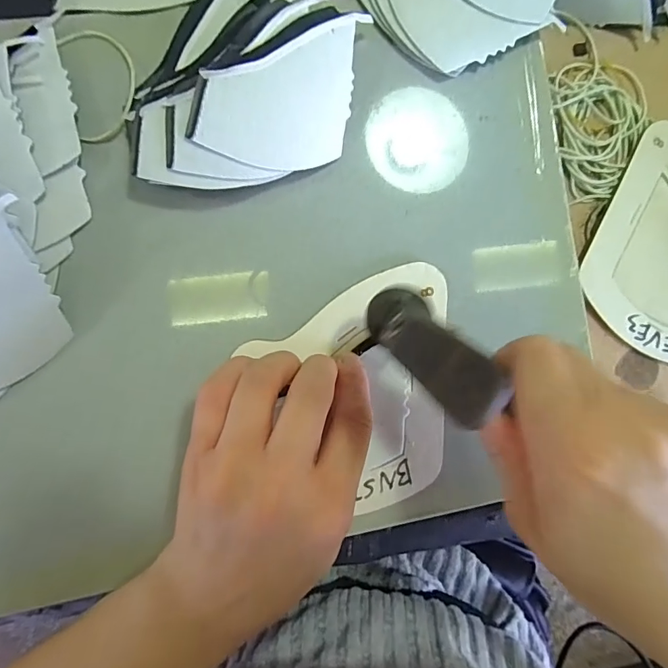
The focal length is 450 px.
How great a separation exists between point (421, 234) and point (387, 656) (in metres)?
0.233

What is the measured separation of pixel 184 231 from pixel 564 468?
0.647 ft

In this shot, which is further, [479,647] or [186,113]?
[479,647]

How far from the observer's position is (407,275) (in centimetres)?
23.9

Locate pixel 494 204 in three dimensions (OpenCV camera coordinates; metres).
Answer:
(0.090, -0.073, 0.243)

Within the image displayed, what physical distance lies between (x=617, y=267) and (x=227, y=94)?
0.245m

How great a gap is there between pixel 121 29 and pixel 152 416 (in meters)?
0.198

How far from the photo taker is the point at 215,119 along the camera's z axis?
0.659 ft

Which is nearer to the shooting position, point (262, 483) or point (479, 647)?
point (262, 483)

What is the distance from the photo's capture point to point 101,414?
23.5cm

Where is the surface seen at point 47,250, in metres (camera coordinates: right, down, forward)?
(-0.137, -0.041, 0.217)

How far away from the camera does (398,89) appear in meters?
0.235

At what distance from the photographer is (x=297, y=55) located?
20.4cm

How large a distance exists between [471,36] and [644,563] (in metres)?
0.247

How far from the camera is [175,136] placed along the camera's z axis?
0.202 m

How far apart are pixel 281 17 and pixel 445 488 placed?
25.4 cm

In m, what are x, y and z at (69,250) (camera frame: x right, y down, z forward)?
(-0.131, -0.043, 0.223)

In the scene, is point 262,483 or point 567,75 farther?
point 567,75

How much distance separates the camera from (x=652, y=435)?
0.148m

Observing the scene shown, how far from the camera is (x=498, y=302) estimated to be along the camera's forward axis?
24.8 cm

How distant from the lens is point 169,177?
0.680 ft

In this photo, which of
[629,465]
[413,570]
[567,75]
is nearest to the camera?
[629,465]

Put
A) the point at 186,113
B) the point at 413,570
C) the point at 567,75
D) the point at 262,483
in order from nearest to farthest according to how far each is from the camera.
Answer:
the point at 262,483 < the point at 186,113 < the point at 567,75 < the point at 413,570
